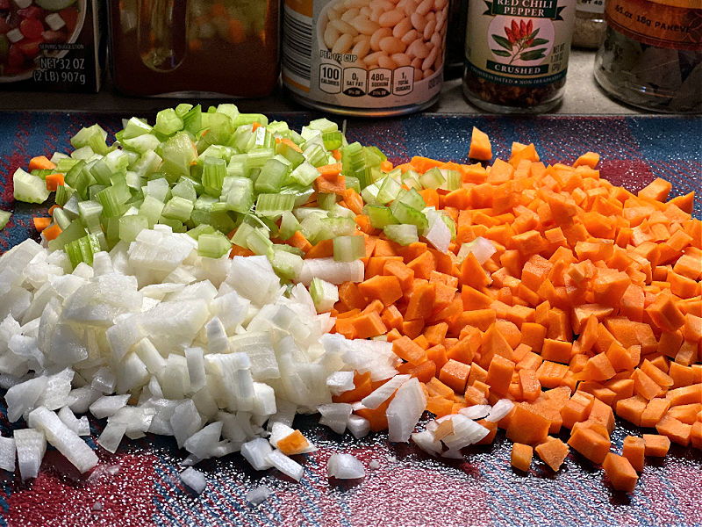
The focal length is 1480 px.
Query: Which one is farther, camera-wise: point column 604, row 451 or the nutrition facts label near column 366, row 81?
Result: the nutrition facts label near column 366, row 81
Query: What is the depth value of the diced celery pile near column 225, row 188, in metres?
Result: approximately 0.586 metres
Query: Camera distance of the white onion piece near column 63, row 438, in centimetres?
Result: approximately 51.8 centimetres
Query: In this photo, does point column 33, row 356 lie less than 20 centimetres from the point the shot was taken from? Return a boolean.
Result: false
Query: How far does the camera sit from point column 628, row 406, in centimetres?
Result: approximately 54.2 centimetres
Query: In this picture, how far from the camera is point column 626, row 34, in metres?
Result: approximately 0.698 metres
